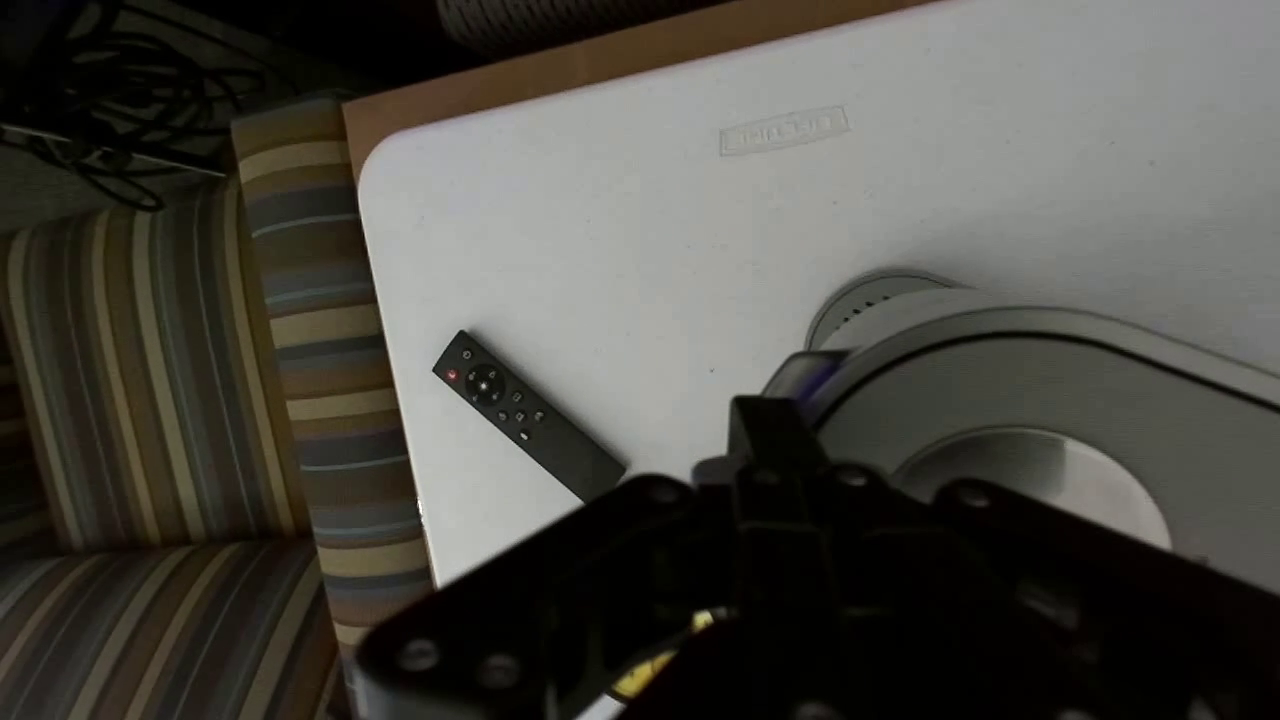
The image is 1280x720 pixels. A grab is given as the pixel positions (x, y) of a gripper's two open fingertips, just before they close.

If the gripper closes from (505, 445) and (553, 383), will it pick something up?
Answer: Yes

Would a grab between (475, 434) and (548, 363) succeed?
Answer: Yes

